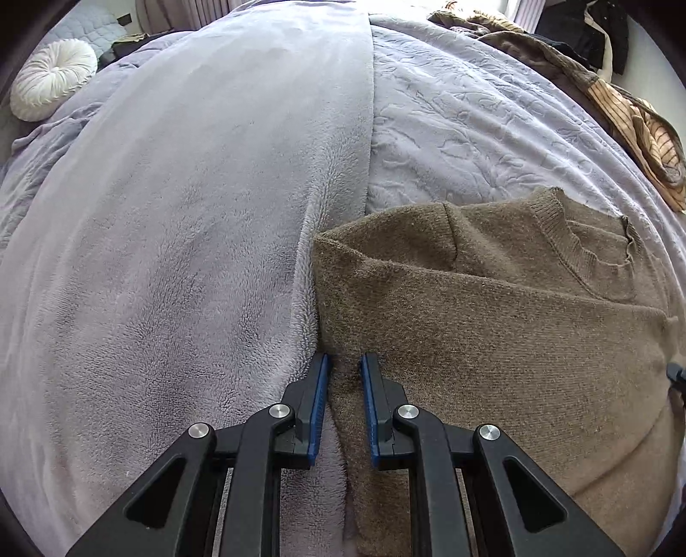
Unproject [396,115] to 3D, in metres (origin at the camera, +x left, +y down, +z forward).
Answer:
(-0.042, -0.139, 0.172)

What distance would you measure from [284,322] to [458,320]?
3.13 inches

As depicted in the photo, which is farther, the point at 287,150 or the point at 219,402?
the point at 287,150

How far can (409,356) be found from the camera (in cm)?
11.0

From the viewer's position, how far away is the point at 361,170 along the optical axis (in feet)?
0.463

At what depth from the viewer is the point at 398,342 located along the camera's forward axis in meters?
0.112

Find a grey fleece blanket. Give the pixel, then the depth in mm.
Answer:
(193, 236), 124 mm

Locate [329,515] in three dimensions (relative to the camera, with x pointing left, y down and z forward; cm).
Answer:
(0.6, 9.8, 8.5)

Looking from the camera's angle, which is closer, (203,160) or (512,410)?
(512,410)

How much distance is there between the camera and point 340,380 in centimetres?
10.8

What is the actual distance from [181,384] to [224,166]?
0.424 feet

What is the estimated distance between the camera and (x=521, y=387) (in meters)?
0.103

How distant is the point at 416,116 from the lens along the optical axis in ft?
0.571

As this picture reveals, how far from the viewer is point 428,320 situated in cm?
11.5

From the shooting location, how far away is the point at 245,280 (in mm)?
118

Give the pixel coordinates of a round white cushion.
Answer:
(51, 84)

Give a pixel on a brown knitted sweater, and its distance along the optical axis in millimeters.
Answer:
(492, 334), 114 millimeters

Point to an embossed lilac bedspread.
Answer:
(471,120)

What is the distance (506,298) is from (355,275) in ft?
0.269

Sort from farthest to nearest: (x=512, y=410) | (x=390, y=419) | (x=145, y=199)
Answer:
(x=145, y=199)
(x=512, y=410)
(x=390, y=419)

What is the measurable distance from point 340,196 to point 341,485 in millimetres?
138
